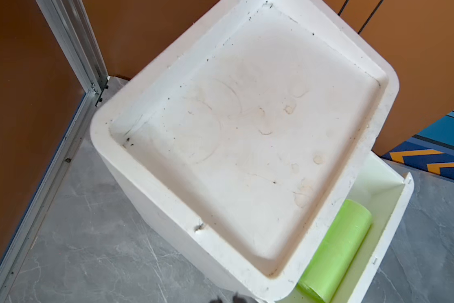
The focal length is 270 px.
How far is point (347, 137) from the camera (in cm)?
27.8
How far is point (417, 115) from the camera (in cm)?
45.2
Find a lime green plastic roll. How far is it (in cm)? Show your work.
Location: (323, 275)
Edge pixels: (311, 298), (361, 205)
Apparent size = √((361 − 311)² + (298 − 205)²) = 106 px
True size ≈ 13.6 cm
Depth = focal length × true size / apparent size = 270 × 13.6 / 106 = 34.6 cm
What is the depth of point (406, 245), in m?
0.510
